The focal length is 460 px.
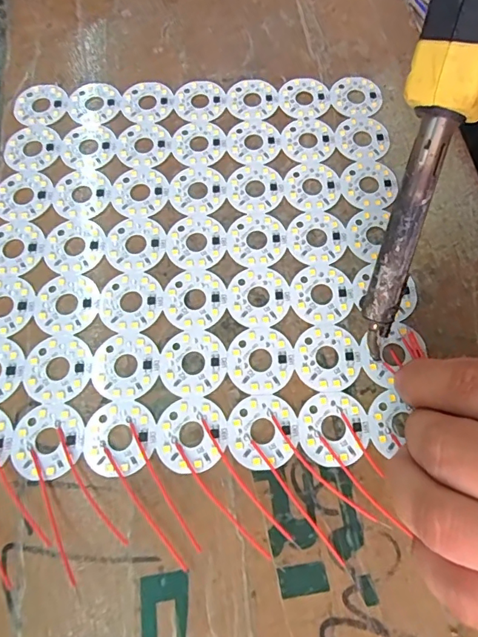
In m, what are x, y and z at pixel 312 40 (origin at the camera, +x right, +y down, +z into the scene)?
(0.048, -0.178, 0.272)

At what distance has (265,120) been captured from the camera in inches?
10.01

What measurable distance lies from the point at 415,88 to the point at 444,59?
13mm

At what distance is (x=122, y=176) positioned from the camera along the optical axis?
0.248 meters

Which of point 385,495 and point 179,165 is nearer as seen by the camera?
point 385,495

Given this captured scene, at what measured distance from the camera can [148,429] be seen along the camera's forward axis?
212mm

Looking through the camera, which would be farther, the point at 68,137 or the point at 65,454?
the point at 68,137

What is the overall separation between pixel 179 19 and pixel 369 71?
5.03 inches

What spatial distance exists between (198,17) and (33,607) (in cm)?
32.0

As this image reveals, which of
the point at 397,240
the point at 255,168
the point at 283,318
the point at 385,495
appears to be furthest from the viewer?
the point at 255,168

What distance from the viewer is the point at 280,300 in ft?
0.732

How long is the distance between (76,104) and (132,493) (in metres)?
0.211

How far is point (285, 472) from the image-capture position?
20.3cm

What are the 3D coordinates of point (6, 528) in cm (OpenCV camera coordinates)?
(-9.2, 8.3, 20.6)

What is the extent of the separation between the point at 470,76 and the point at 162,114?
17.3cm

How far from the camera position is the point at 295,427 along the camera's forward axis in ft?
0.678

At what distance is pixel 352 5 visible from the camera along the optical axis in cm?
28.0

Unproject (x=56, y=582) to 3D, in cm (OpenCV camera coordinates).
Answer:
(-6.9, 10.0, 19.9)

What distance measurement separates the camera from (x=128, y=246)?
0.781 ft

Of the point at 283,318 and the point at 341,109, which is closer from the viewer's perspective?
the point at 283,318

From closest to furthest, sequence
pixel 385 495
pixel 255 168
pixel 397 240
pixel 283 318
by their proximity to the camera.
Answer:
pixel 397 240, pixel 385 495, pixel 283 318, pixel 255 168

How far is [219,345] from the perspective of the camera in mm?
219

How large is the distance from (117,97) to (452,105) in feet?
0.635
